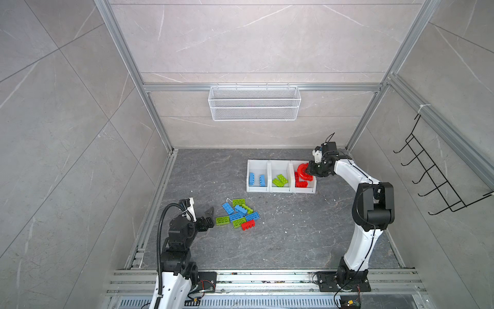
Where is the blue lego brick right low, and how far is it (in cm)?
(262, 180), 103.1 cm
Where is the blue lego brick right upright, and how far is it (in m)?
(252, 175), 1.051 m
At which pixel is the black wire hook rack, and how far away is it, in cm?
(430, 168), 68.8 cm
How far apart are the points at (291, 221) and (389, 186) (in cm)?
48.0
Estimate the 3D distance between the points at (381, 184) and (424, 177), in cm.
31.6
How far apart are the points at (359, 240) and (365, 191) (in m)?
0.174
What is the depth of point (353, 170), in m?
0.637
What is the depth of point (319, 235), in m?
0.877
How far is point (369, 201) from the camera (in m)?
0.532
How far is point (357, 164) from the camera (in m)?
1.215
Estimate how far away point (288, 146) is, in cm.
127.4
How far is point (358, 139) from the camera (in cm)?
119.1
